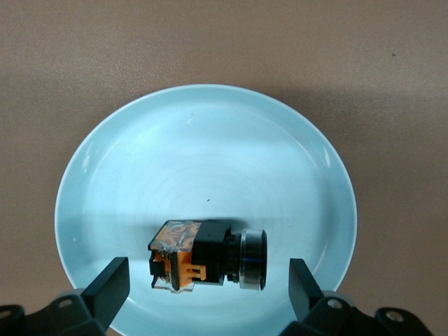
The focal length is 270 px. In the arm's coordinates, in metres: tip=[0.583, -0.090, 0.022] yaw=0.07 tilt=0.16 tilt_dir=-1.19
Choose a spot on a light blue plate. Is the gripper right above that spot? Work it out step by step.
Light blue plate: pixel (190, 152)
Spot straight below the gripper: (209, 273)
Error right in the image ≈ -0.009 m
Error up in the image ≈ 0.071 m
Image right, in the arm's axes = (cos(yaw), sin(yaw)) = (cos(0.07), sin(0.07)) = (0.998, 0.070)
Image up, in the arm's axes = (-sin(yaw), cos(yaw)) = (-0.070, 0.998)
Move = error right * image right + error up * image up = -0.009 * (0.998, 0.070) + 0.071 * (-0.070, 0.998) = (-0.014, 0.070) m
New position = tip + move = (0.583, -0.090) + (-0.014, 0.070) = (0.569, -0.020) m
Distance to move = sqrt((-0.014)^2 + 0.070^2) = 0.071 m
Lined up (within 0.02 m)? 0.071 >= 0.02, so no
